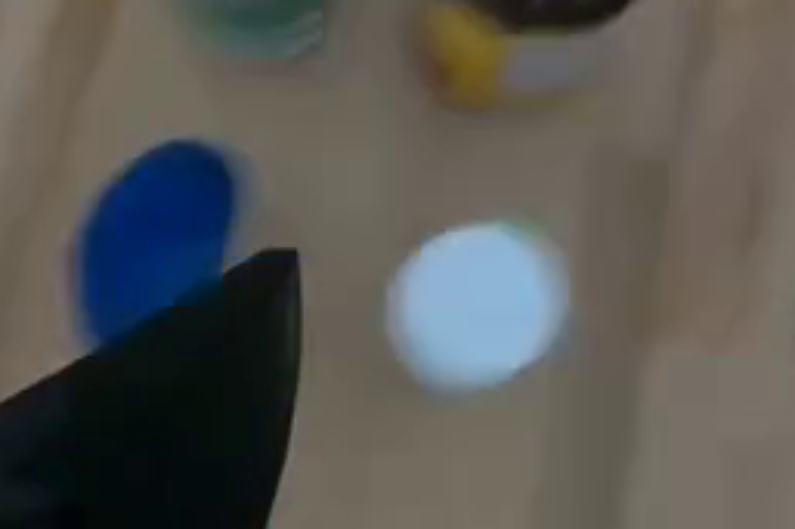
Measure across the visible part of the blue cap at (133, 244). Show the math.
Actual span ≈ 5.1 cm
Opposite edges: (76, 278), (236, 184)
Span in pixels = sqrt((236 - 76)^2 + (278 - 184)^2) = 186 px
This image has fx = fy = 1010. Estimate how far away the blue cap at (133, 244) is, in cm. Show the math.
Depth = focal length * actual span / span in pixels = 1010 * 5.1 / 186 = 27.7 cm
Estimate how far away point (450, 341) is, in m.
0.279
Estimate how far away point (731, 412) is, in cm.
42.2
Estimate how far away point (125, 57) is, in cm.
38.5
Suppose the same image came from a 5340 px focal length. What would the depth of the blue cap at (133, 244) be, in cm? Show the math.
Depth = focal length * actual span / span in pixels = 5340 * 5.1 / 186 = 146.4 cm
